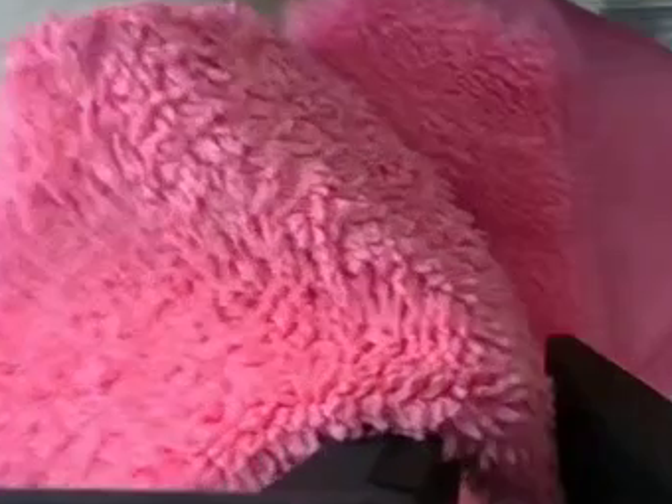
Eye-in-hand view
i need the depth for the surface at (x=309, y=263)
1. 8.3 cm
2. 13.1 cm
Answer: 1
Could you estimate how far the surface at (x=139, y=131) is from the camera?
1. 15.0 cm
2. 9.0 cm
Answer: 2
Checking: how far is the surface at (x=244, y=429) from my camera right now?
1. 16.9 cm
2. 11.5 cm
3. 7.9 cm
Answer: 3
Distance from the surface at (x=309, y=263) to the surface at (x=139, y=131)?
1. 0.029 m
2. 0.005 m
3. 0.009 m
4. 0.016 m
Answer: 1
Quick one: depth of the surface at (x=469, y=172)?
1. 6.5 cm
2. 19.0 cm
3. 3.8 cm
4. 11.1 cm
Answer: 4
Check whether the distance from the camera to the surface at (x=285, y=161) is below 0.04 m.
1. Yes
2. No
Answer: 2
